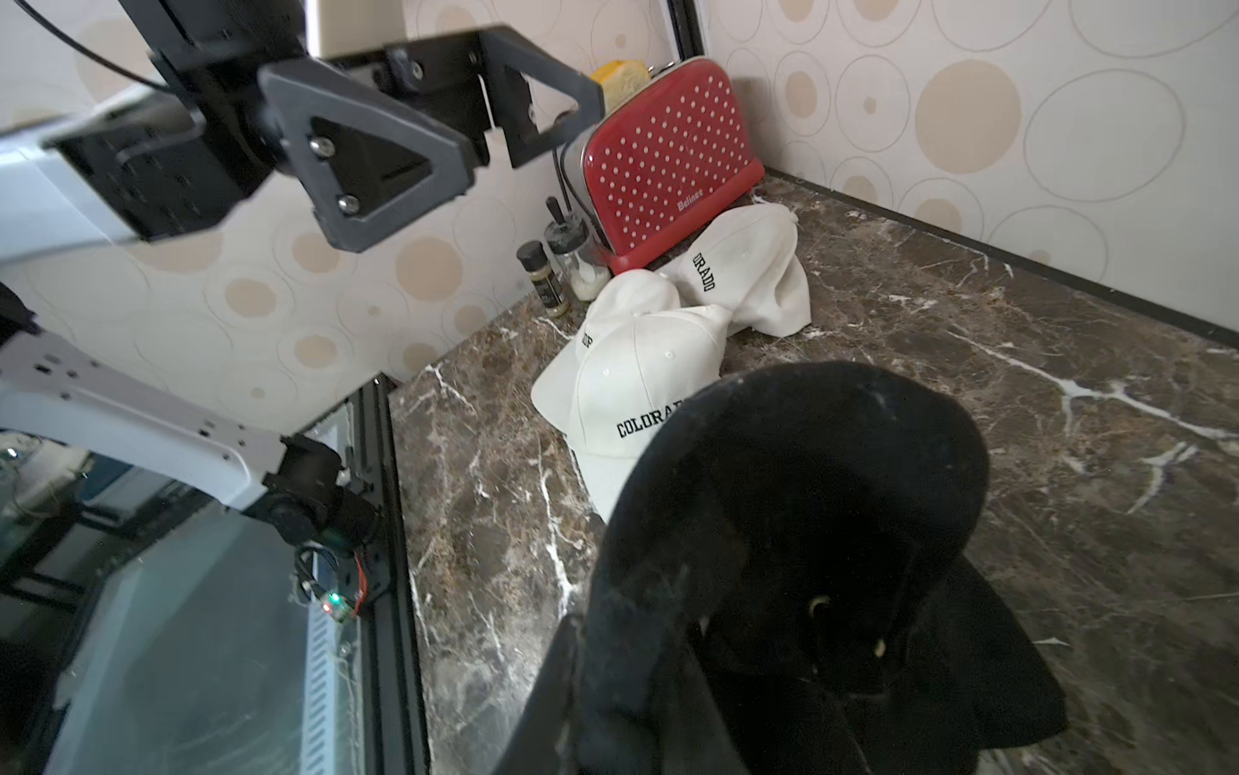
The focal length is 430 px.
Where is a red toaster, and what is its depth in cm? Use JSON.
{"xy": [660, 168], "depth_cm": 59.5}
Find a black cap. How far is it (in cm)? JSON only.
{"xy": [531, 256], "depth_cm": 61.4}
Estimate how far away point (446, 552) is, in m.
0.498
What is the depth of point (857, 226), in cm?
55.4
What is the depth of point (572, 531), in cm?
45.1
